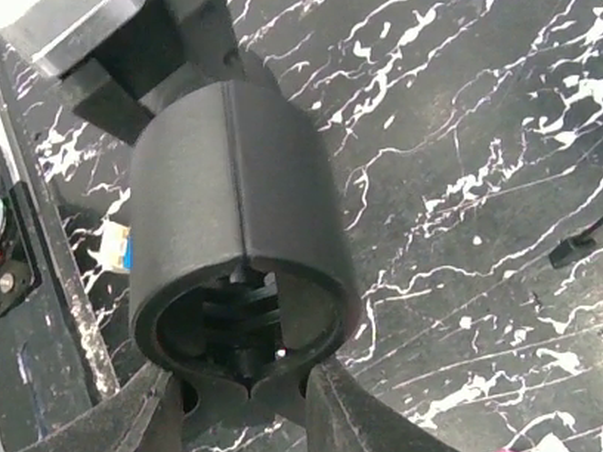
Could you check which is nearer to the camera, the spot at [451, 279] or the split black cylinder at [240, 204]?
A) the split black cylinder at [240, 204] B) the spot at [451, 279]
A)
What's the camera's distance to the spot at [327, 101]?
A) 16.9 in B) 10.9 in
A)
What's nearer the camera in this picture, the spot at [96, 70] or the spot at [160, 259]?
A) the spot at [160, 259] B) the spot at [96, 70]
A)
